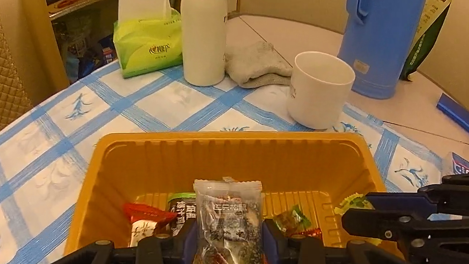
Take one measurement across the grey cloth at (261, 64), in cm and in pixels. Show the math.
Actual span: about 10.2 cm
Opposite edges: (225, 67), (286, 62)
Span in the image = sqrt((286 - 225)^2 + (67 - 62)^2) = 61 px
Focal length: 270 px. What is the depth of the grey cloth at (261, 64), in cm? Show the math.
Distance from the camera = focal length * actual span / span in the image = 270 * 10.2 / 61 = 45.1 cm
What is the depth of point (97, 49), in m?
0.99
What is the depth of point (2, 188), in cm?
27.3
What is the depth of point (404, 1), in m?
0.31
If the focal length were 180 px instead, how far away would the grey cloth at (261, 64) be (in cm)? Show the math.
Distance from the camera = focal length * actual span / span in the image = 180 * 10.2 / 61 = 30.1 cm
